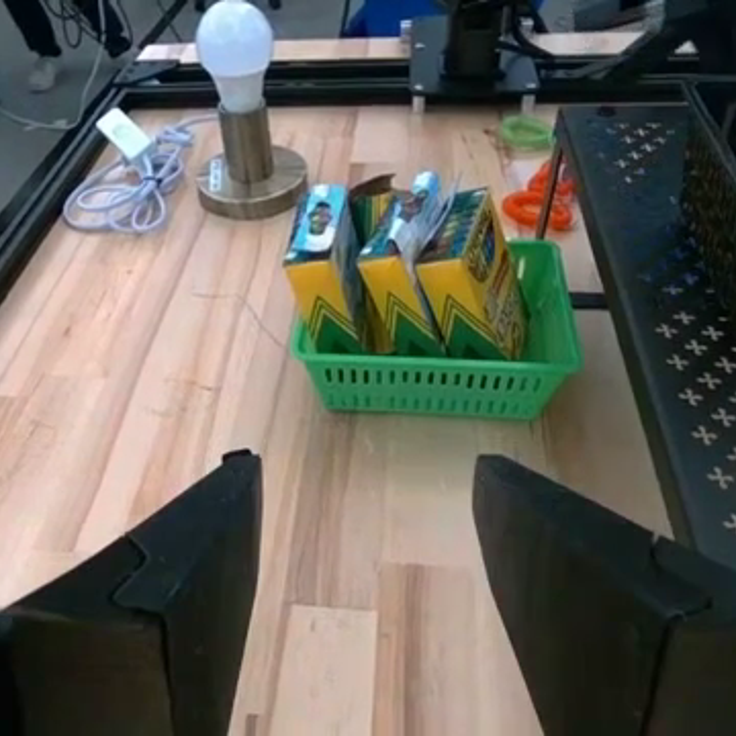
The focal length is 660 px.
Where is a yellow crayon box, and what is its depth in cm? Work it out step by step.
Position in the image: (336, 307)
Opposite edges: (307, 195), (345, 352)
Span in the image = sqrt((345 - 307)^2 + (352 - 195)^2) = 162 px
Physical span: about 9.2 cm
Distance = focal length * physical span / span in the image = 660 * 9.2 / 162 = 37.5 cm
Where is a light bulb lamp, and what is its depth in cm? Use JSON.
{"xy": [254, 174], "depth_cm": 55.5}
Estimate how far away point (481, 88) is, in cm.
64.6
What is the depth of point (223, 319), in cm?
46.8
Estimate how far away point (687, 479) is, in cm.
19.7
